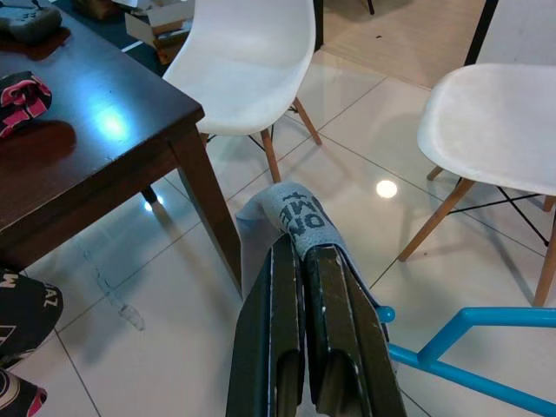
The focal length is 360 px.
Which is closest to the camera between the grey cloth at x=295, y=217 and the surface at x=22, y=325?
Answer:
the grey cloth at x=295, y=217
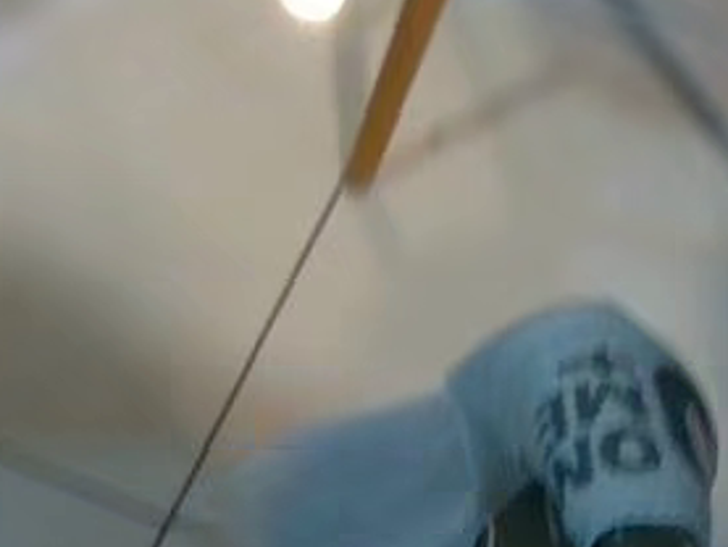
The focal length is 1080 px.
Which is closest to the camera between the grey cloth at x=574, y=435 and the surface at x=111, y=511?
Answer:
the grey cloth at x=574, y=435
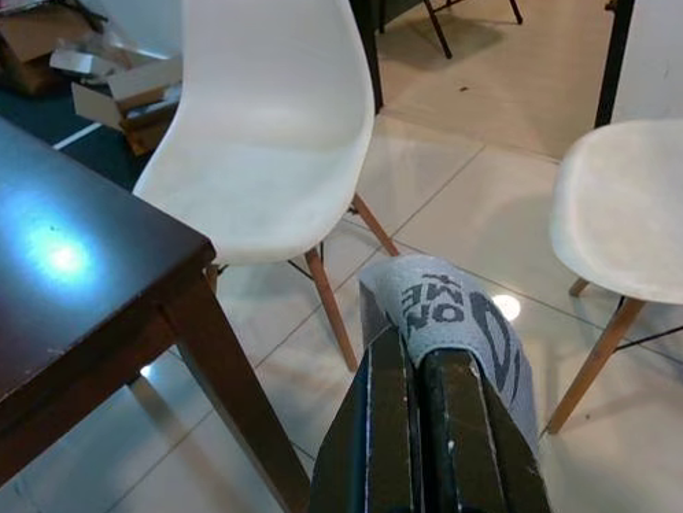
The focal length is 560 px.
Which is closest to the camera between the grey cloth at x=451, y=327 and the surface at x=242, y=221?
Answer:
the grey cloth at x=451, y=327
